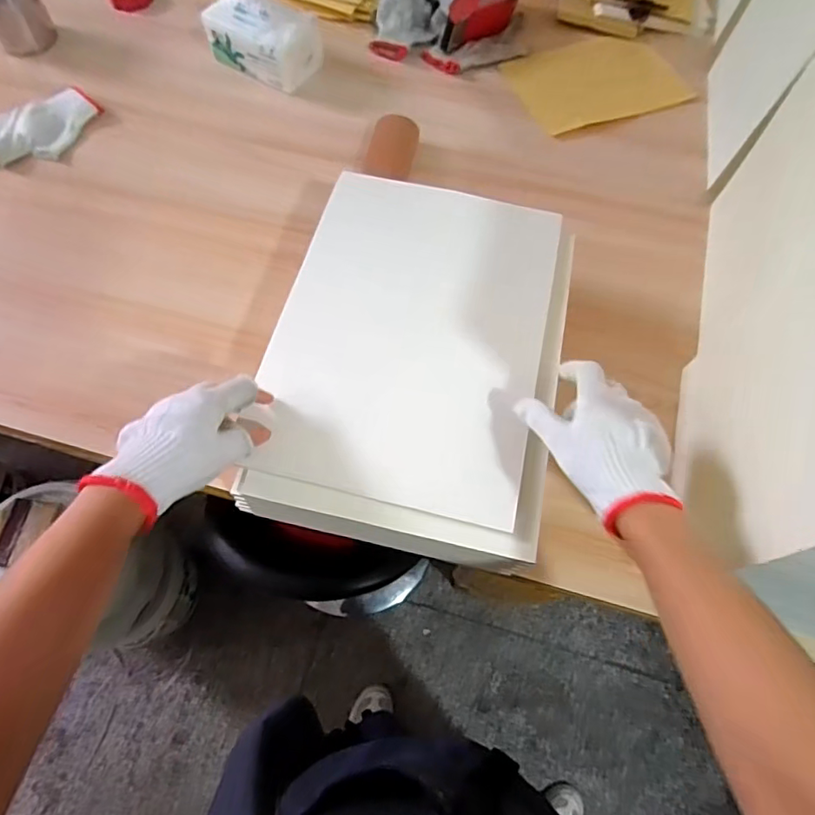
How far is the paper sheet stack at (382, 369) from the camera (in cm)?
56.4
